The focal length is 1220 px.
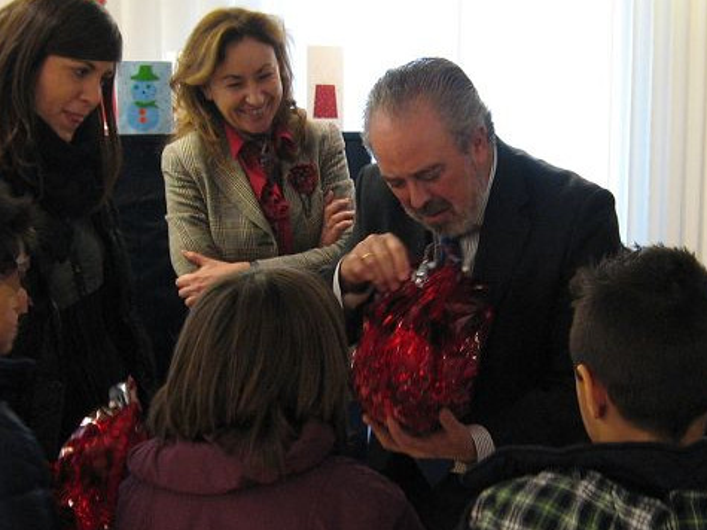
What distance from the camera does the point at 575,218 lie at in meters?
1.88

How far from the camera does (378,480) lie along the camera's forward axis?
1.50 metres

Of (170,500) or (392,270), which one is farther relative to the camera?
(392,270)

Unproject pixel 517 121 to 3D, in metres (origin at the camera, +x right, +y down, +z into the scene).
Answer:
(0.64, -0.56, 4.73)

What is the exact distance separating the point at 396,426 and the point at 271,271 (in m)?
0.34

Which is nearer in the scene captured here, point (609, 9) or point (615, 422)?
point (615, 422)

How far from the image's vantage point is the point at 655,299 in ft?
4.49

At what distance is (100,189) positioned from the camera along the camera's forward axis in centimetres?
233

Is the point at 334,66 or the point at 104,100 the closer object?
the point at 104,100

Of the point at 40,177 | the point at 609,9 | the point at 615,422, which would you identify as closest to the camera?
the point at 615,422

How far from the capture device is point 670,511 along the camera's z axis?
4.10 feet

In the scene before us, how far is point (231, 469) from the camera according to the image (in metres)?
1.43

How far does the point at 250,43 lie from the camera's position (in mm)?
2631

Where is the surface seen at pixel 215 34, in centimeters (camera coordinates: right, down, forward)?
(-30, -49, 263)

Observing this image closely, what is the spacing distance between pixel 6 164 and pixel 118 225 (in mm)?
394

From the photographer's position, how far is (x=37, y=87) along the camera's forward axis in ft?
7.27

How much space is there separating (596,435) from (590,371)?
8 cm

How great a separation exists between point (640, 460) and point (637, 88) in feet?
13.0

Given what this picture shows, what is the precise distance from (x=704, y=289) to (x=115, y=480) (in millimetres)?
801

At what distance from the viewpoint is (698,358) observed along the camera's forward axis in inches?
53.1

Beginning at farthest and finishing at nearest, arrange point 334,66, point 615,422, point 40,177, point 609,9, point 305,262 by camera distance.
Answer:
1. point 609,9
2. point 334,66
3. point 305,262
4. point 40,177
5. point 615,422

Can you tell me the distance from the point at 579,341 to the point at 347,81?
9.25 feet

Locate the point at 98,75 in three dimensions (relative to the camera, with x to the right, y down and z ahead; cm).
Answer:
(-47, -35, 226)
